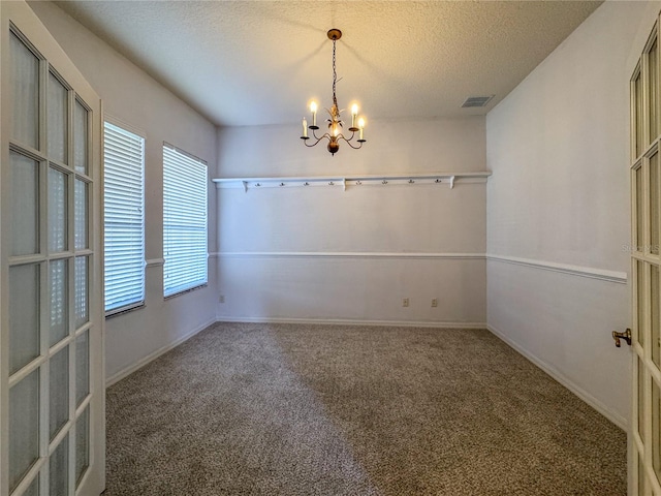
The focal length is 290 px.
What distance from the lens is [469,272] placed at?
388 centimetres

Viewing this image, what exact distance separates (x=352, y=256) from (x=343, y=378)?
6.16 ft

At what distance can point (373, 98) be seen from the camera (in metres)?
3.34

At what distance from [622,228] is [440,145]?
243 centimetres

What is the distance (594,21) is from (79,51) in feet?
12.5

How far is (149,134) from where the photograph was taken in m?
2.86

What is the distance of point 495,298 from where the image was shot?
3.63 metres

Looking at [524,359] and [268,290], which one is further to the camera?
[268,290]

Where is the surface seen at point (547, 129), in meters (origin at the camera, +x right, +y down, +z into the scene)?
(1.99, -1.08, 2.61)

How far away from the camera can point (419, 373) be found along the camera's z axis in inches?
102

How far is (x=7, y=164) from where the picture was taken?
737mm

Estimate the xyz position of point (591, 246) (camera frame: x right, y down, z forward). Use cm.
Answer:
(196, -1, 215)

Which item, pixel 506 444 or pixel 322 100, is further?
pixel 322 100

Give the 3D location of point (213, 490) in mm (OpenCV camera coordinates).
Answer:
(-565, 1166, 1377)

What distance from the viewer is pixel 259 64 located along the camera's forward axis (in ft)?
8.73

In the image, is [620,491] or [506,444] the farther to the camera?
[506,444]

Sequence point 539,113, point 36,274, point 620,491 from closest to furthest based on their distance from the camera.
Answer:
point 36,274 < point 620,491 < point 539,113

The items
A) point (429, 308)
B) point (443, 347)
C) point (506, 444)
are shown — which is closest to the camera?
point (506, 444)

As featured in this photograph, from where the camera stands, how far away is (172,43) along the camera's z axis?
2.38 m

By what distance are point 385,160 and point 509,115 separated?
58.8 inches

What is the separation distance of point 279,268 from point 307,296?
57 centimetres

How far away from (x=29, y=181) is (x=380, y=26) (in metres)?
2.35

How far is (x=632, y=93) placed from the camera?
3.50ft
